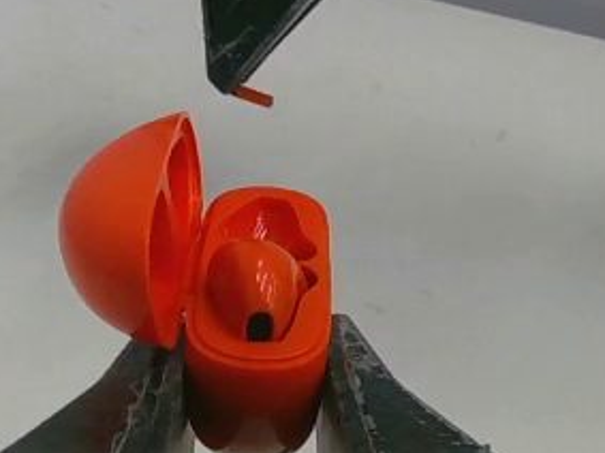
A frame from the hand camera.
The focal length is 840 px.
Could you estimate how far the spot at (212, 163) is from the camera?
roughly 19.5 inches

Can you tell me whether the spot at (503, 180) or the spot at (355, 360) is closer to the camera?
the spot at (355, 360)

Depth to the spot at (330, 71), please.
roughly 23.9 inches

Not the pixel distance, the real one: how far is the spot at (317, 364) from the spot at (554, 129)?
roughly 19.3 inches

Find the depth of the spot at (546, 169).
roughly 20.7 inches

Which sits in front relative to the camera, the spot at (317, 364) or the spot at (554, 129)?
the spot at (317, 364)

